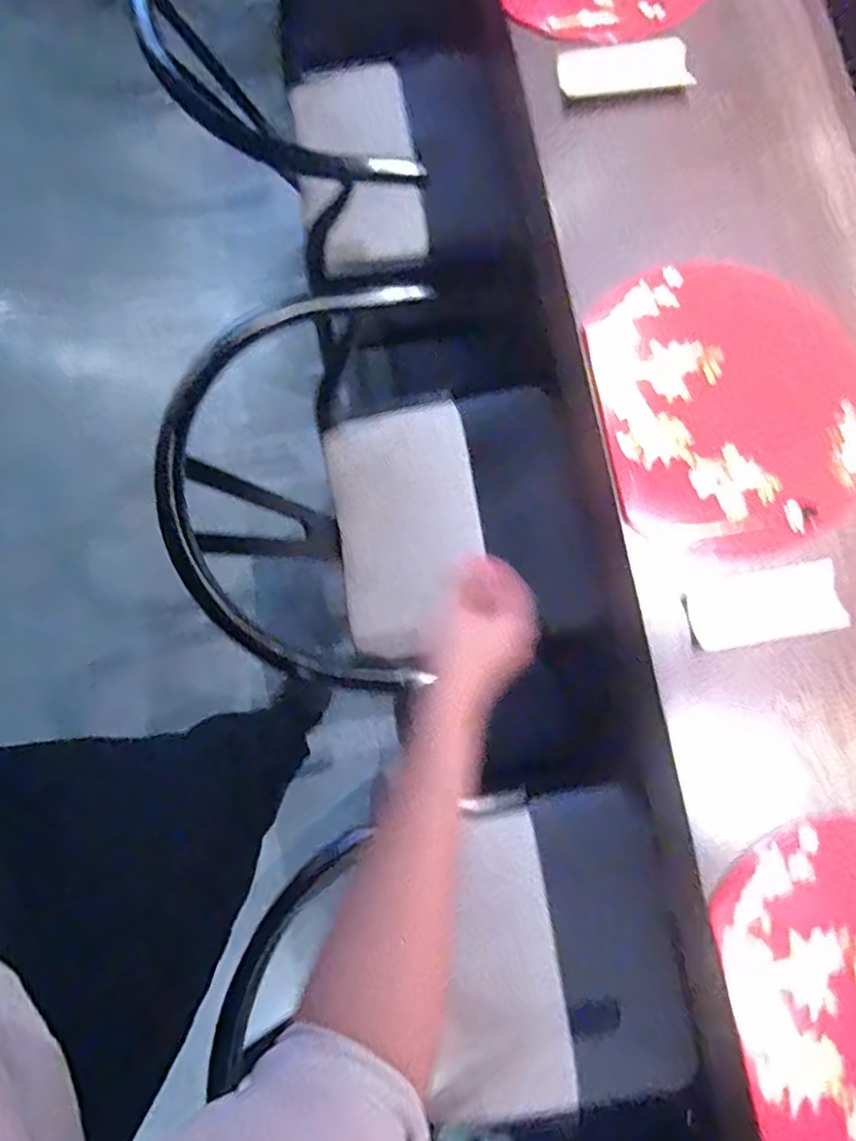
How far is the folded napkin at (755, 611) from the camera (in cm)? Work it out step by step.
Opposite edges: (687, 622), (838, 593)
Physical size ~ 16.6 cm
Apparent size = sqrt((838 - 687)**2 + (622 - 593)**2) = 154 px
Focal length ~ 630 px
Distance from the camera = focal length * physical size / apparent size = 630 * 16.6 / 154 = 67.9 cm
